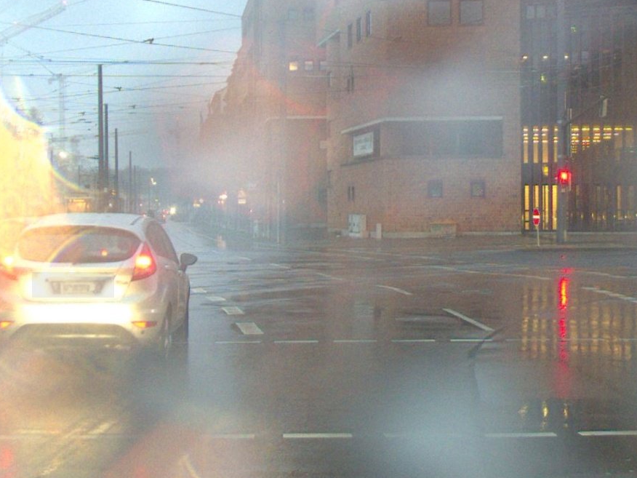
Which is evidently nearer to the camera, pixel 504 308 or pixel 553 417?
pixel 553 417

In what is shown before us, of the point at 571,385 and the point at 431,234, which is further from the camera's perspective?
the point at 431,234

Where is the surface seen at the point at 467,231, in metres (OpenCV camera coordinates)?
(8.44, -0.39, 66.21)

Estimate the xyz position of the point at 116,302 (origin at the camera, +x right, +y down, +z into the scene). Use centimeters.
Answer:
(-183, 55, 1090)

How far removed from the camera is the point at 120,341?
427 inches

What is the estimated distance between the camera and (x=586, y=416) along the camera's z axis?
8.75 meters

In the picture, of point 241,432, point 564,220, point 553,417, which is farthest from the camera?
point 564,220

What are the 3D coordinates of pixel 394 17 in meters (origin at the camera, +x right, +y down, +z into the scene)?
(4.33, -12.00, 66.40)

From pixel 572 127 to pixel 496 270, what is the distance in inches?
1156

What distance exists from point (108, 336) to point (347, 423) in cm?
321

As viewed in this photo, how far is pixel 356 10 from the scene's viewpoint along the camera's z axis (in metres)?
73.6

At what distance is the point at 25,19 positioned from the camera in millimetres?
11038

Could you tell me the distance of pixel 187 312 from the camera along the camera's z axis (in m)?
10.9

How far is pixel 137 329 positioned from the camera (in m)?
10.8

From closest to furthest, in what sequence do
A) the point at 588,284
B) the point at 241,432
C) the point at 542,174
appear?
the point at 241,432
the point at 588,284
the point at 542,174

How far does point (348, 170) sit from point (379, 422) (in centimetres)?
6874

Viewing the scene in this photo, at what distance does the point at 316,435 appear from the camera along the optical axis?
8030 millimetres

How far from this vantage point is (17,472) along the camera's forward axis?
10.7 metres

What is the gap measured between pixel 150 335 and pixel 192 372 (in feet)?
1.68

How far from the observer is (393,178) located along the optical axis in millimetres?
66584

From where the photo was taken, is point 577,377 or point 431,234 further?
point 431,234

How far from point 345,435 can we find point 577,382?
129 inches

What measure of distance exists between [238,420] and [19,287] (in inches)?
127
